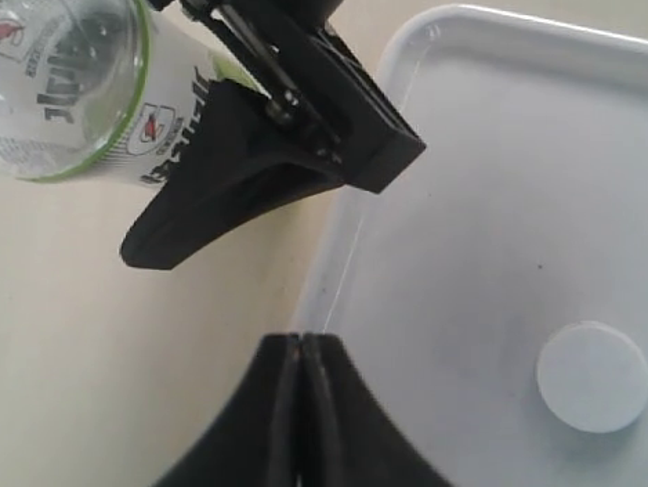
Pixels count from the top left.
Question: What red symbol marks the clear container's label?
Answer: Bolt

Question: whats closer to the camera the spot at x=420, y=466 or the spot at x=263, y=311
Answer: the spot at x=420, y=466

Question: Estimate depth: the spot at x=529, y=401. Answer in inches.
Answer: about 11.1 inches

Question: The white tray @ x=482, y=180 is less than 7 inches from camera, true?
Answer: no

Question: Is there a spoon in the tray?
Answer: No, there is no spoon in the tray.

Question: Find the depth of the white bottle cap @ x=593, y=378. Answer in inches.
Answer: about 10.7 inches

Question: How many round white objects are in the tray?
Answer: One

